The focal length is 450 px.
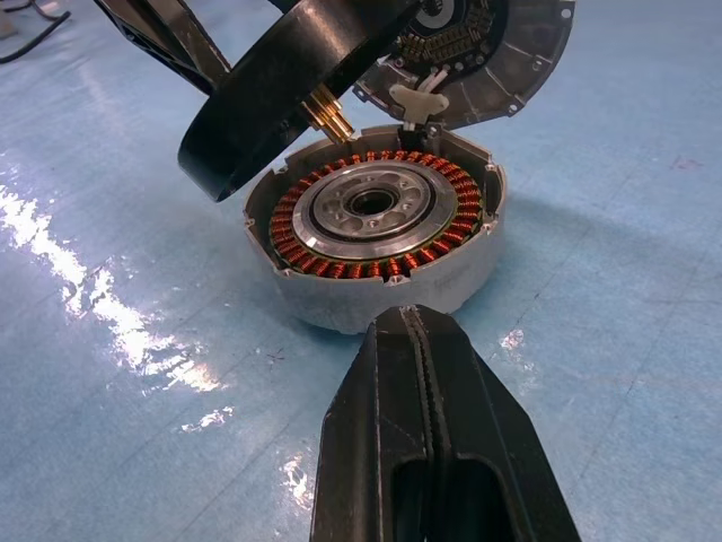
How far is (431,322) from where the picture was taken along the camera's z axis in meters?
0.09

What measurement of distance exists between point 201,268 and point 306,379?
84 mm

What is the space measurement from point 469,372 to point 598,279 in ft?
0.37

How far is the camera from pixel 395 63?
0.18 meters

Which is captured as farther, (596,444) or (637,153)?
(637,153)

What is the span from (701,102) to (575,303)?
17.0cm

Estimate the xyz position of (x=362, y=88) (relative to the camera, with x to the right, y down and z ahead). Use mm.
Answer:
(3, -77, 188)

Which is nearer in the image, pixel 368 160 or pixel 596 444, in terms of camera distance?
pixel 596 444

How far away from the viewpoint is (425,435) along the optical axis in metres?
0.06

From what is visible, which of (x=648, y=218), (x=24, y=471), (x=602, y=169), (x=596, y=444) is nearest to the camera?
(x=596, y=444)

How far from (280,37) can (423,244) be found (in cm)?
7.8

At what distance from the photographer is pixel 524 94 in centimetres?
16.0

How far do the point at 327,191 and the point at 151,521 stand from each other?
0.12m

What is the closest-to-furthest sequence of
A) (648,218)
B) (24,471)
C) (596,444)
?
(596,444) < (24,471) < (648,218)

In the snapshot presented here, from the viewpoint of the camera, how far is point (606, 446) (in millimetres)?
123

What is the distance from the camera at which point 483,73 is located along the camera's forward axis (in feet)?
0.54

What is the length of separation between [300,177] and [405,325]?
0.12 meters

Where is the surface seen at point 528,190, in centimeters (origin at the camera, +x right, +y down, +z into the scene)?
(7.9, -3.7, 20.5)

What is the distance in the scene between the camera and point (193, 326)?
180mm

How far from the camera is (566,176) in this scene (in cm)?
20.7

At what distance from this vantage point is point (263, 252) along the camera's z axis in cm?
15.6

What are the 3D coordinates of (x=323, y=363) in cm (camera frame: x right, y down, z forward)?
(-1.2, 3.2, 15.8)

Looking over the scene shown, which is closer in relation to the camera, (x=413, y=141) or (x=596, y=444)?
(x=596, y=444)
